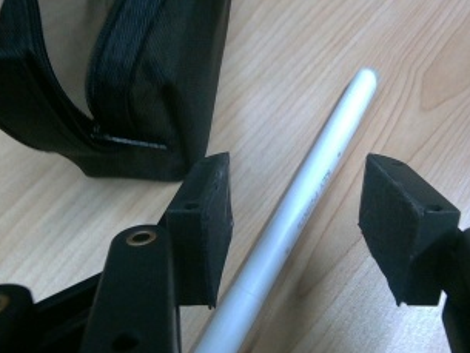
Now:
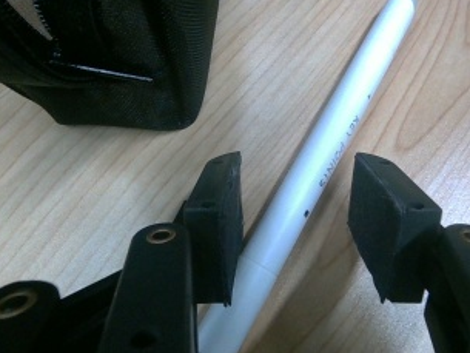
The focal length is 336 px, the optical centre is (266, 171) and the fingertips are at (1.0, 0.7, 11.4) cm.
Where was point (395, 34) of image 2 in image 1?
[361, 102]
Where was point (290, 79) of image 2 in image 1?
[277, 138]
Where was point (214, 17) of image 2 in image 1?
[215, 90]
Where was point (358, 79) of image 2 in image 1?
[332, 137]
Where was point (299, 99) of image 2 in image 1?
[284, 155]
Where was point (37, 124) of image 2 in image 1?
[68, 176]
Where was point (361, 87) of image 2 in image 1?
[334, 144]
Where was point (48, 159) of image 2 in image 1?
[76, 205]
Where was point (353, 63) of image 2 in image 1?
[328, 124]
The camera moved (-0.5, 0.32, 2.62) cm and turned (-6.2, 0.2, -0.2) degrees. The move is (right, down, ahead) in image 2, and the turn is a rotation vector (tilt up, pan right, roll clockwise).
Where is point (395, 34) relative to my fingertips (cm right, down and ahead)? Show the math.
Match in image 1: (361, 102)
Lens distortion: small
With the camera's turn undone = (361, 102) rotated by (6.2, -0.2, 0.2) degrees = (363, 64)
Parallax in x = 363 − 395 = -32 px
Pixels from centre = 363 − 266 = 97 px
Depth = (focal length × move right − pixels from centre × move ahead) ÷ parallax = (336 × (-0.5) − 97 × 2.62) ÷ (-32) = (-168 − 254.14) ÷ (-32) = -422.14 ÷ (-32) = 13.2 cm
Right of the camera = (x − centre x) × depth ÷ focal length = (395 − 266) × 13.2 ÷ 336 = 5.1 cm
Down from the camera = (y − centre y) × depth ÷ focal length = (34 − 171) × 13.2 ÷ 336 = -5.4 cm
Offset = (right, down, depth) − fingertips = (5.1, -5.4, 13.2) − (1.0, 0.7, 11.4) = (4.1, -6.1, 1.8) cm
Is that point where the fingertips would close? no
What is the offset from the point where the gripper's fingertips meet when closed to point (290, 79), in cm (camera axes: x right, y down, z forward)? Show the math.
Match in image 1: (277, 138)
Lens distortion: small
With the camera's turn undone = (277, 138) rotated by (6.2, -0.2, 0.2) degrees = (276, 101)
Parallax in y = 101 − 79 = 22 px
Pixels from centre = 101 − 171 = -70 px
Depth = (focal length × move down − pixels from centre × move ahead) ÷ parallax = (336 × 0.32 − (-70) × 2.62) ÷ 22 = (107.52 − (-183.4)) ÷ 22 = 290.92 ÷ 22 = 13.2 cm
Right of the camera = (x − centre x) × depth ÷ focal length = (290 − 266) × 13.2 ÷ 336 = 0.9 cm
Down from the camera = (y − centre y) × depth ÷ focal length = (79 − 171) × 13.2 ÷ 336 = -3.6 cm
Offset = (right, down, depth) − fingertips = (0.9, -3.6, 13.2) − (1.0, 0.7, 11.4) = (-0.1, -4.3, 1.8) cm
Is that point where the fingertips would close? no
